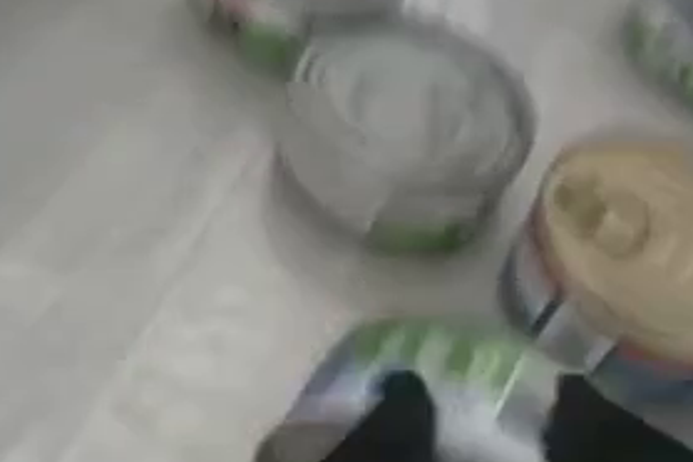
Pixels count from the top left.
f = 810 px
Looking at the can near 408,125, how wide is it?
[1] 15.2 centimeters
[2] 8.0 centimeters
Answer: [2] 8.0 centimeters
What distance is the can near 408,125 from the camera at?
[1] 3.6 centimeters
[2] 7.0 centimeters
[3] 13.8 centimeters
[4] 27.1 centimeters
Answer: [4] 27.1 centimeters
